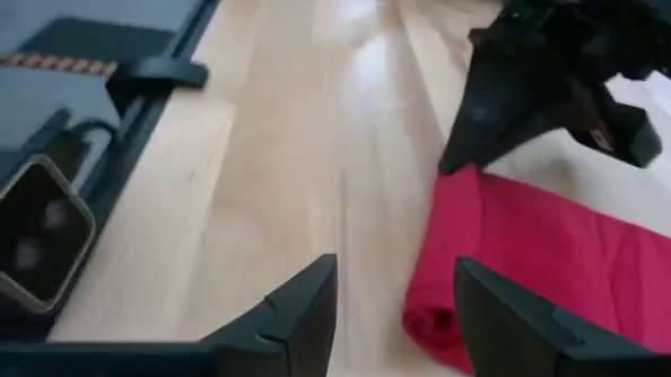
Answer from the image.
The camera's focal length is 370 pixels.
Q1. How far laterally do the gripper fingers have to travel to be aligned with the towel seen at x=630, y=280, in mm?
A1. 132 mm to the right

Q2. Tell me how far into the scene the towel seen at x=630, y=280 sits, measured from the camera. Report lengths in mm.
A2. ~194 mm

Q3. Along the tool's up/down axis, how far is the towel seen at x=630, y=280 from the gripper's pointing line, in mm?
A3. 51 mm down

